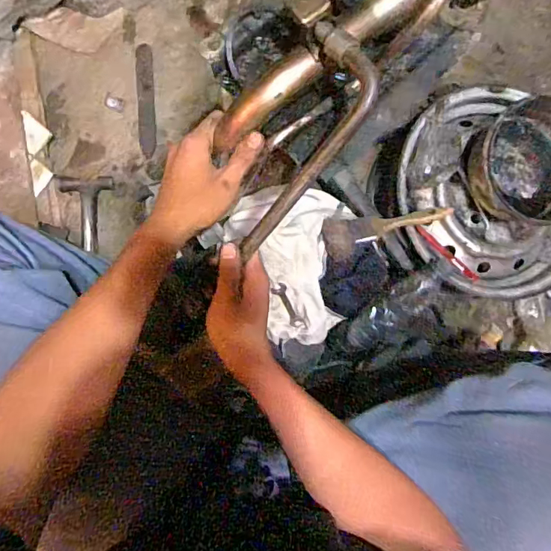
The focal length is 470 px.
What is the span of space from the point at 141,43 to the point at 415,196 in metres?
0.567

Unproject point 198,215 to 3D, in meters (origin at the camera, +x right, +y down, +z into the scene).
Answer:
(-0.072, -0.055, 0.433)

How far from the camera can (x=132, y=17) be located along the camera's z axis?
0.856 meters

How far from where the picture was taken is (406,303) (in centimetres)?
75.0

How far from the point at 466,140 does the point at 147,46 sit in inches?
23.00

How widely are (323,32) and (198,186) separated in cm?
17.0

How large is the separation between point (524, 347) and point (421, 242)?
0.306 meters

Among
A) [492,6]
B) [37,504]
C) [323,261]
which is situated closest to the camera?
[37,504]

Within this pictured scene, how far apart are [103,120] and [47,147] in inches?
4.13

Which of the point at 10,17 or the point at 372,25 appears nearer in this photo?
the point at 372,25

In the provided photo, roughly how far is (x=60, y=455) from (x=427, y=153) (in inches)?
25.64

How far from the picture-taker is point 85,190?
78.8cm

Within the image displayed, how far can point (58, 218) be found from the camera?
765 millimetres

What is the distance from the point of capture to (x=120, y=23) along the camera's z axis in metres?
0.848

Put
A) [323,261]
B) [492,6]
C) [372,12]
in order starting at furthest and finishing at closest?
[492,6], [323,261], [372,12]

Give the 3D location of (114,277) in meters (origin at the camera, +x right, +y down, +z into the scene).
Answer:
(-0.138, 0.002, 0.401)

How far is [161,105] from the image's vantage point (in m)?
0.852

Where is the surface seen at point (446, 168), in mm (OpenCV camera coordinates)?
(276, -173, 753)

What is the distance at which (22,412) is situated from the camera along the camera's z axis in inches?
13.58

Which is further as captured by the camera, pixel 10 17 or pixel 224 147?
pixel 10 17

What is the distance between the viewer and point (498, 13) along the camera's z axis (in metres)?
1.037

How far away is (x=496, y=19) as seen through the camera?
1.041 metres

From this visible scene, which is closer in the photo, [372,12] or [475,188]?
[372,12]
